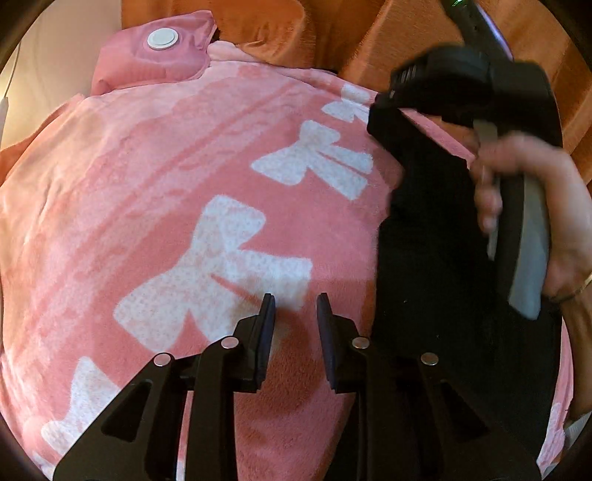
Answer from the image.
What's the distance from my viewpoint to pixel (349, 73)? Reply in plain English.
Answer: From the look of it, pixel (349, 73) is 26.5 cm from the camera.
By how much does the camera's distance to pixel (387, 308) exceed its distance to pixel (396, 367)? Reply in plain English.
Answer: Pixel (387, 308) is farther from the camera than pixel (396, 367) by 6.7 cm.
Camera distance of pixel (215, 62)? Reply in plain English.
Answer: From the viewpoint of this photo, pixel (215, 62) is 25.6 cm away.
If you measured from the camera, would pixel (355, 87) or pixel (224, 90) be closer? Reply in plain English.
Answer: In the depth comparison of pixel (355, 87) and pixel (224, 90), the closer one is pixel (224, 90).
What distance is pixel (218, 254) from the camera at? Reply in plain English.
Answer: In camera coordinates, pixel (218, 254) has a depth of 13.4 cm.
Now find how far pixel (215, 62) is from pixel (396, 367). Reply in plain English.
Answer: Between pixel (396, 367) and pixel (215, 62), the distance is 41.2 cm.
